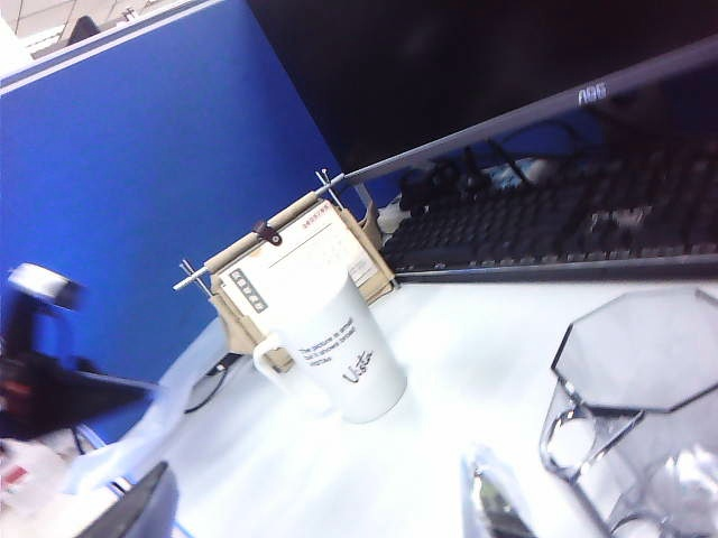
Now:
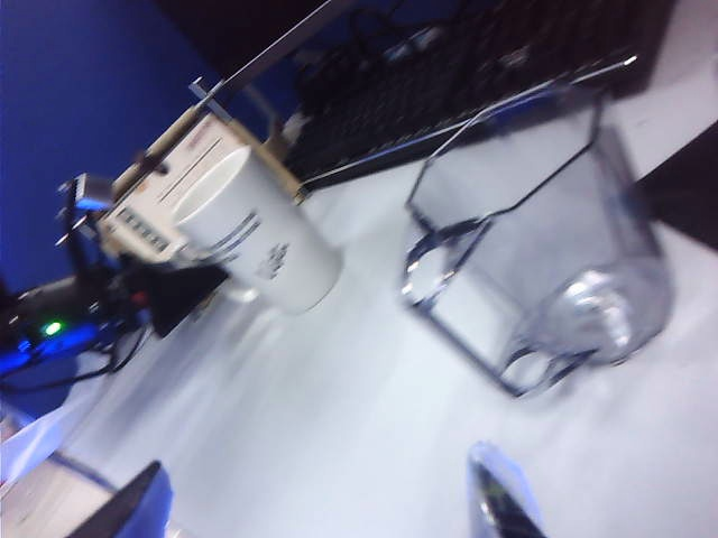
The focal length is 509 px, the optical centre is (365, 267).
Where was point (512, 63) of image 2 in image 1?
[625, 222]
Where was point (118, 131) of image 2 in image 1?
[234, 192]
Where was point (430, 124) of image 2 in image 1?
[535, 256]
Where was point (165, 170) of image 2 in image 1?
[278, 243]
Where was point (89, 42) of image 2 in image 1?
[228, 113]
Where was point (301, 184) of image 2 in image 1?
[393, 275]
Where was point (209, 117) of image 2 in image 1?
[325, 203]
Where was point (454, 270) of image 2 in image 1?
[605, 450]
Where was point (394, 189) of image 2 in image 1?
[489, 307]
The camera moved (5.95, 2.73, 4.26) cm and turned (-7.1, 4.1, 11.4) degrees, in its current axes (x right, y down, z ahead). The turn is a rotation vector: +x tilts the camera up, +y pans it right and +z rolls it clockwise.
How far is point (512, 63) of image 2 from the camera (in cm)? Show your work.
Same point in image 1: (625, 222)
Lens distortion: small
With the camera's turn undone = (625, 222) rotated by (7.1, -4.1, -11.4) degrees = (567, 113)
Parallax in x = 567 - 512 = 55 px
Pixels from centre = 567 - 365 = 202 px
Depth = (focal length · move right - pixels from centre · move ahead) / parallax = (509 · 5.95 - 202 · 4.26) / 55 = (3028.55 - 860.52) / 55 = 2168.03 / 55 = 39.4 cm
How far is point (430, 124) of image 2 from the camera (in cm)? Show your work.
Same point in image 1: (535, 256)
Lens distortion: small
With the camera's turn undone = (535, 256) rotated by (7.1, -4.1, -11.4) degrees = (486, 164)
Parallax in x = 486 - 430 = 56 px
Pixels from centre = 486 - 365 = 121 px
Depth = (focal length · move right - pixels from centre · move ahead) / parallax = (509 · 5.95 - 121 · 4.26) / 56 = (3028.55 - 515.46) / 56 = 2513.09 / 56 = 44.9 cm
